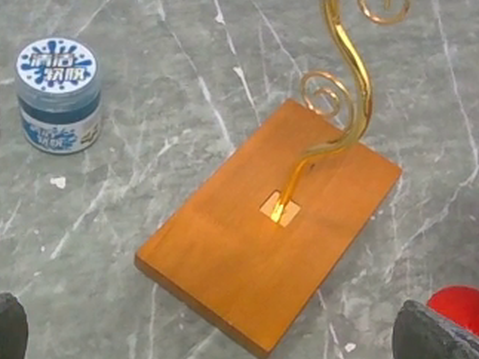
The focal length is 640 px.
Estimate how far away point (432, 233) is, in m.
0.541
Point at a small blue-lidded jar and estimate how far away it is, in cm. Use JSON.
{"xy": [58, 73], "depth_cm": 47.6}
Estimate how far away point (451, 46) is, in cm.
67.6
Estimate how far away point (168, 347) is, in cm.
45.0
